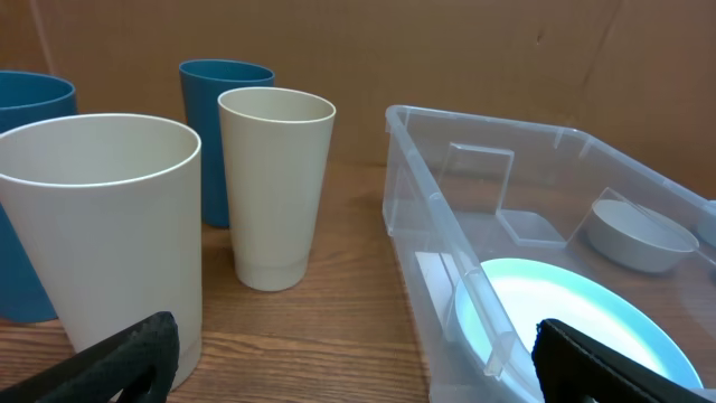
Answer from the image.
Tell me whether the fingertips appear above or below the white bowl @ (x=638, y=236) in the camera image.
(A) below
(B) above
A
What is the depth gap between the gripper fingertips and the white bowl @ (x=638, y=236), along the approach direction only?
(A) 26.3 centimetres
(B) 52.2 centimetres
A
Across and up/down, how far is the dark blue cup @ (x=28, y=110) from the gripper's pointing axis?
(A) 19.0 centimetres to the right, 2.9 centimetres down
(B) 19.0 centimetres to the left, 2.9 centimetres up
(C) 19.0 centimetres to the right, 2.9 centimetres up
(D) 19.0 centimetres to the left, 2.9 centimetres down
B
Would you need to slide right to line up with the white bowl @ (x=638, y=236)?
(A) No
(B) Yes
B
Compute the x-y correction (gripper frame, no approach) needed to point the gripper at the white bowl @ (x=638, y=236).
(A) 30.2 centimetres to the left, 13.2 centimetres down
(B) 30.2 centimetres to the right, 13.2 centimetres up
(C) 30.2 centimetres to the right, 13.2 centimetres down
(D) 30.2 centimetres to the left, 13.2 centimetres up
C
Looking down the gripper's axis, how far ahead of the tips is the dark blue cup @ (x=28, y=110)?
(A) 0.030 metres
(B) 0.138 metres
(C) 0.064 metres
B
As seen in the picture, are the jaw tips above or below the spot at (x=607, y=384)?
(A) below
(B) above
B
